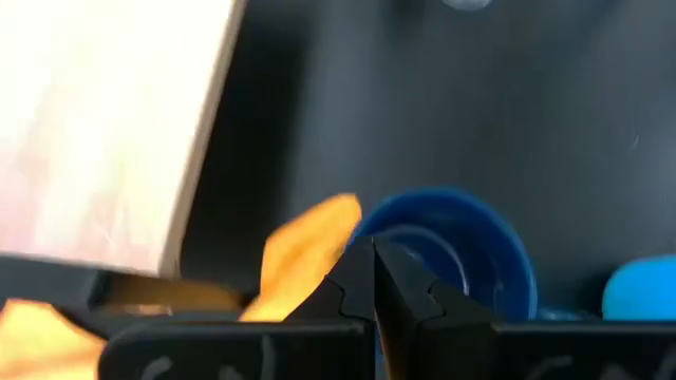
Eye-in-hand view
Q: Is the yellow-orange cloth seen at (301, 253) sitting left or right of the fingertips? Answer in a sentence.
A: To bring the tool in line with the yellow-orange cloth seen at (301, 253), nudge it left.
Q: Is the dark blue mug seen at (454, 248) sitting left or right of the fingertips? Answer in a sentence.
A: To bring the tool in line with the dark blue mug seen at (454, 248), nudge it right.
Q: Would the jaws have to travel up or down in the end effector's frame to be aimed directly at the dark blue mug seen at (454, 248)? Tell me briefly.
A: Move down.
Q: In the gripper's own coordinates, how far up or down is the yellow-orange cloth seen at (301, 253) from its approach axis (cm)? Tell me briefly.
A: The gripper should go 6.9 centimeters down.
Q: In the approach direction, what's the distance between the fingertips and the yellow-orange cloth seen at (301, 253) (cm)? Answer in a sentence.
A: Ignoring sideways offset, the yellow-orange cloth seen at (301, 253) is ahead of the fingertips along the approach axis by 11.8 centimeters.
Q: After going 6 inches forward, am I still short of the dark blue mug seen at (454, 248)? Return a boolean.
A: False
